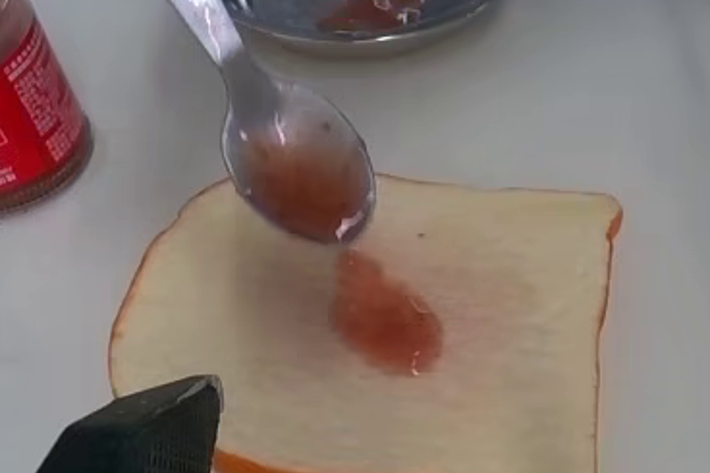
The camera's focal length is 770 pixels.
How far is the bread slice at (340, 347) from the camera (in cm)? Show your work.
Physical size ≈ 13.1 cm
Opposite edges: (113, 328), (597, 370)
Apparent size = √((597 − 113)² + (370 − 328)²) = 486 px
Depth = focal length × physical size ÷ apparent size = 770 × 13.1 ÷ 486 = 20.8 cm
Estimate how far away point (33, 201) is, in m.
0.252
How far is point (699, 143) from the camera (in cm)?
25.5
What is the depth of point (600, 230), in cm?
22.5
